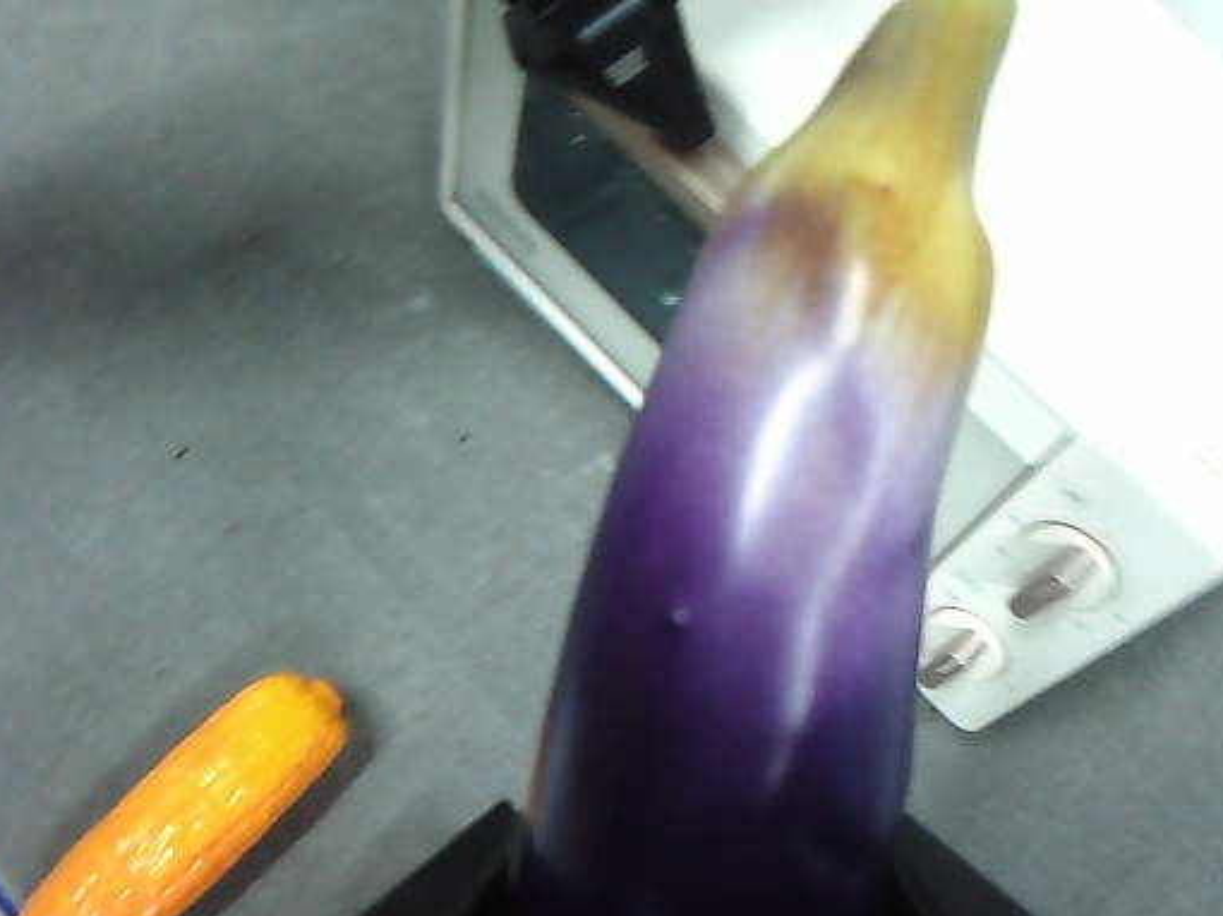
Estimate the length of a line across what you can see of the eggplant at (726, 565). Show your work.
Actual span ≈ 3.0 cm
Edge pixels: (592, 546), (925, 594)
Span in the image = √((925 - 592)² + (594 - 546)²) = 336 px
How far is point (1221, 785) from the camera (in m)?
0.536
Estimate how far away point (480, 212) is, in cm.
53.0
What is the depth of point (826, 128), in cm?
10.0
